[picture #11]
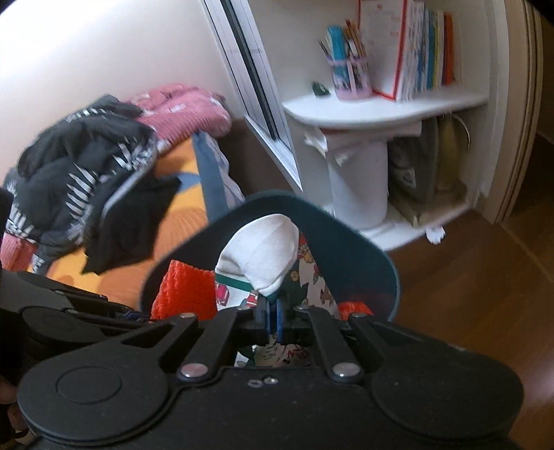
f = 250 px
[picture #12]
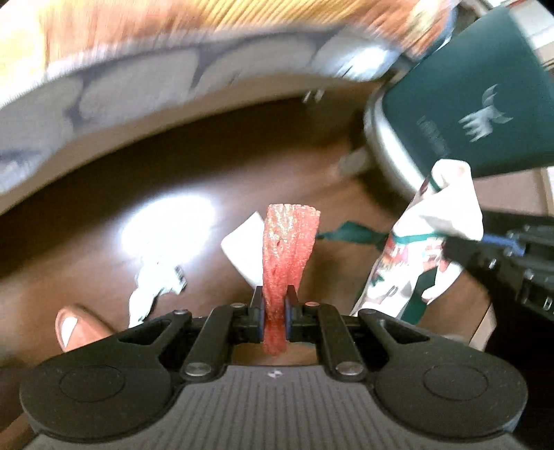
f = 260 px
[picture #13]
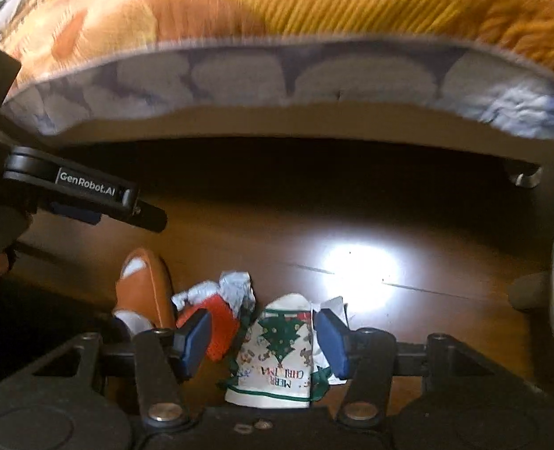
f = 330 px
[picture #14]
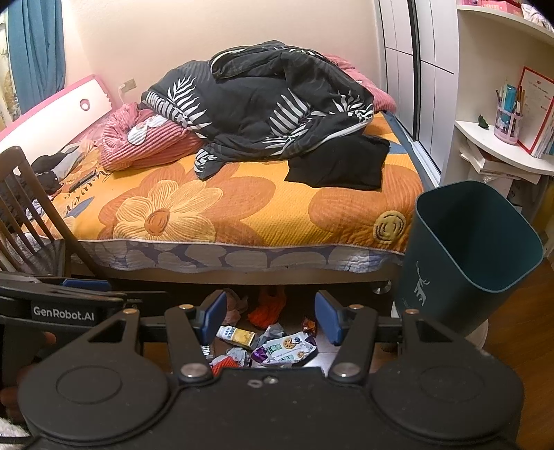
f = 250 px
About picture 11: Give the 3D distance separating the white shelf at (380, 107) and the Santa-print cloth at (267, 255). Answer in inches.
20.2
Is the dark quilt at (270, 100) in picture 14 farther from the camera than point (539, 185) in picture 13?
Yes
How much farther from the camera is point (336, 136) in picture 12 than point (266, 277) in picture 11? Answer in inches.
17.7
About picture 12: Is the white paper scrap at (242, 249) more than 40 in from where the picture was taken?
No
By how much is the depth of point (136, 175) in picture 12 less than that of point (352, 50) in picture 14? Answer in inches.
36.2
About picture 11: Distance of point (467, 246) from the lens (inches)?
25.2
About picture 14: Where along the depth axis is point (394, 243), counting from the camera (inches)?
19.5
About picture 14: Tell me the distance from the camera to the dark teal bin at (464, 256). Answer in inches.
19.2
